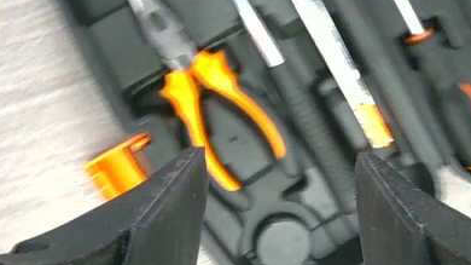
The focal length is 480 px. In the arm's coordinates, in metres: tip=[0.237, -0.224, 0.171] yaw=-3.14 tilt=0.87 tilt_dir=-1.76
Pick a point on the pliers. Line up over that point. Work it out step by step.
Pliers: pixel (182, 94)
Spot straight below the gripper: (231, 126)
Offset right in the picture ≈ -0.028 m
Offset up in the picture ≈ 0.018 m
Picture right, in the arm's axes = (cos(yaw), sin(yaw)) = (cos(-3.14), sin(-3.14)) = (-1.000, -0.002)
Picture up, in the arm's axes = (-sin(yaw), cos(yaw)) = (0.002, -1.000)
Move = offset right × picture right + offset up × picture up = -0.028 × (-1.000, -0.002) + 0.018 × (0.002, -1.000) = (0.028, -0.018) m
Target = tip + move = (0.237, -0.224) + (0.028, -0.018) = (0.265, -0.242) m
Distance to move = √(0.028² + (-0.018)²) = 0.033 m
Already lined up (within 0.02 m)? 0.033 ≥ 0.02, so no
